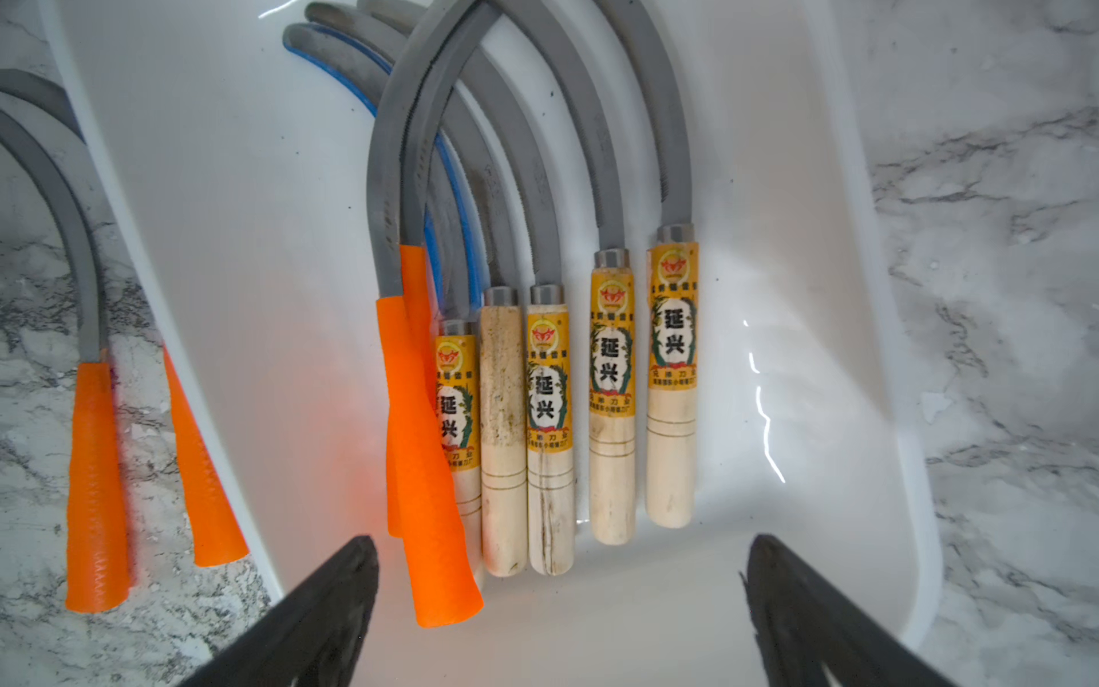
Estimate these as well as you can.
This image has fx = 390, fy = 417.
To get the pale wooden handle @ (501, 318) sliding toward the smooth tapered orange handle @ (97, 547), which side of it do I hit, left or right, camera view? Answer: right
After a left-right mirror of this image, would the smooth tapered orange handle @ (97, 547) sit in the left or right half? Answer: right
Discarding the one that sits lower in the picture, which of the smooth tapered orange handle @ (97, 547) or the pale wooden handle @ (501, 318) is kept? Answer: the pale wooden handle
